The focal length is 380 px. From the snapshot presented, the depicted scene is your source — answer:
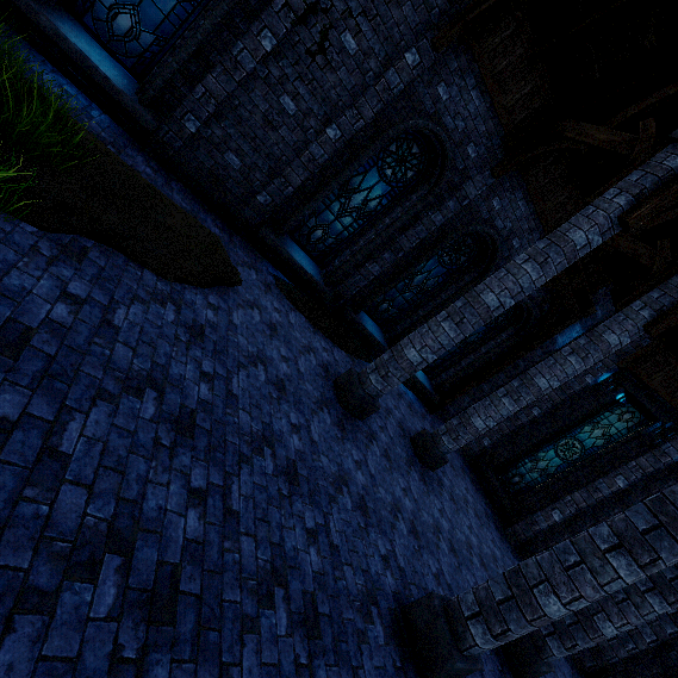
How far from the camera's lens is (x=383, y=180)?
894cm

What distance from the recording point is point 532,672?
573 cm

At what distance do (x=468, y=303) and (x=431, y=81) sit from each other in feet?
15.1

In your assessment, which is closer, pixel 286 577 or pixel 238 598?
pixel 238 598

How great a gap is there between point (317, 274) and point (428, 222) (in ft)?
9.86

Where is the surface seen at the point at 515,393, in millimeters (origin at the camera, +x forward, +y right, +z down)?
(8389, 3941, 1229)

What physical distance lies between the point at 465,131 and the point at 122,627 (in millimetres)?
9510

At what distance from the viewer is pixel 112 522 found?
2.59 meters

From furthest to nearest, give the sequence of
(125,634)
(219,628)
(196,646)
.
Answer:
1. (219,628)
2. (196,646)
3. (125,634)

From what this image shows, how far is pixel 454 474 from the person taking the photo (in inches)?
427

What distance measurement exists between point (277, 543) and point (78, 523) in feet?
5.93

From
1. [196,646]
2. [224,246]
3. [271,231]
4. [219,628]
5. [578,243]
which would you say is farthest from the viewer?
[271,231]

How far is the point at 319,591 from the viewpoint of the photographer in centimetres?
372

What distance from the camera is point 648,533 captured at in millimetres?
3606

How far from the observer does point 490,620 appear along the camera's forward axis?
402 centimetres

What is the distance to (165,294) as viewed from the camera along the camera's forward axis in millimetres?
4798

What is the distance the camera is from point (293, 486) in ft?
14.6

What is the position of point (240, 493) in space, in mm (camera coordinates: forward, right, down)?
(3690, -951, 1498)

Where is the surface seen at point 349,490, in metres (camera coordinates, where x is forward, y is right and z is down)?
(5.43, 0.16, 2.17)

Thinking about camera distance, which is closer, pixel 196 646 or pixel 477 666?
pixel 196 646

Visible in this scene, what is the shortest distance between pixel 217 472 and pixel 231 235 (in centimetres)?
588

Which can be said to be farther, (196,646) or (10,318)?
(10,318)

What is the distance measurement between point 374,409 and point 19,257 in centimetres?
563
